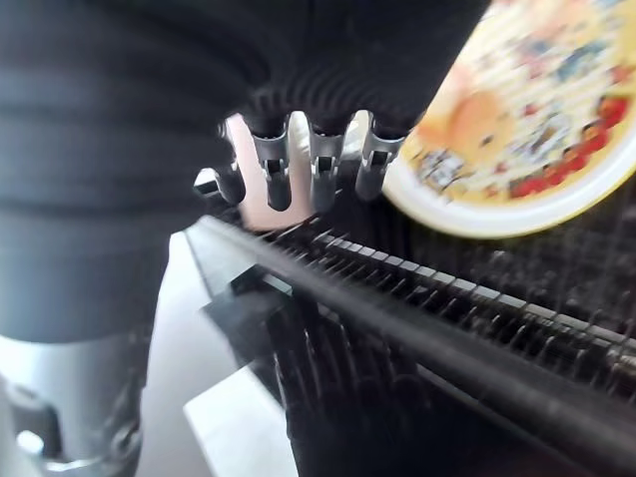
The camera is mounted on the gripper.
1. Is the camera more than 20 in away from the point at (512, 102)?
nope
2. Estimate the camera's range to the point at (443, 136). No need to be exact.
11 in
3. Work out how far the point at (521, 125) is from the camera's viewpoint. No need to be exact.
9 in
